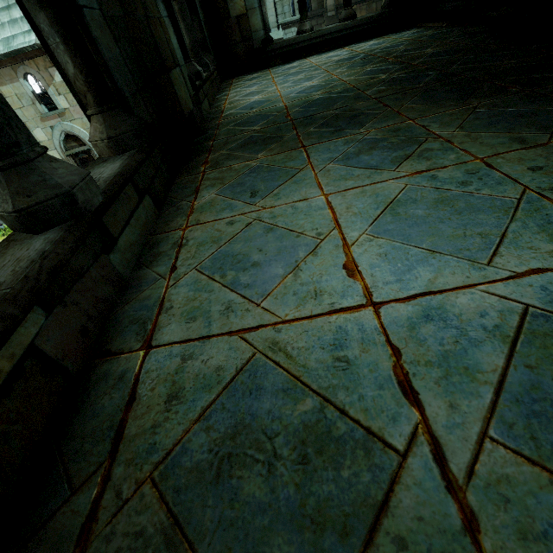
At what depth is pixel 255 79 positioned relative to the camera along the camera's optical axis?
5.71 metres

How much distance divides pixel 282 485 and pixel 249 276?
0.78 m

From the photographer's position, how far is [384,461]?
0.65 metres

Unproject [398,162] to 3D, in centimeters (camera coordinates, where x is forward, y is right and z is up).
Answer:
(173, 76, 71)

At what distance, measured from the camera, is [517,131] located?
168 centimetres

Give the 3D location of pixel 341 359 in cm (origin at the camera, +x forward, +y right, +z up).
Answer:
(86, 20, -26)

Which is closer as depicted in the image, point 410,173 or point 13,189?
point 13,189

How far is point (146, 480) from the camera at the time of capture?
73 centimetres

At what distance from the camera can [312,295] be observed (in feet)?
3.54

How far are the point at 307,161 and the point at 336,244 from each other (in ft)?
3.45

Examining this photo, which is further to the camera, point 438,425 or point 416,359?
point 416,359

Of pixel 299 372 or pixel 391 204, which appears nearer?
pixel 299 372

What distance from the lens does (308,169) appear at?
1931 millimetres

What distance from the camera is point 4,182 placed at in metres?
1.05

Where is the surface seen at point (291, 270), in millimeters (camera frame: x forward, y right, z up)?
(1210, 66, 25)

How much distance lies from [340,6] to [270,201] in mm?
23064

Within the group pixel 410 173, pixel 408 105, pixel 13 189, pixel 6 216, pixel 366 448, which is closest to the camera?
pixel 366 448

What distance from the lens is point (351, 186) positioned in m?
1.64

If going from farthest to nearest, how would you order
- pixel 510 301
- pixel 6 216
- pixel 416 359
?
pixel 6 216 → pixel 510 301 → pixel 416 359

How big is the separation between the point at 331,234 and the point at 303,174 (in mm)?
742

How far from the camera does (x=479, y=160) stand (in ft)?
5.04

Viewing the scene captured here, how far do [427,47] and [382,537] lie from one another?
5827 mm

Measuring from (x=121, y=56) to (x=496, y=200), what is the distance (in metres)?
2.40
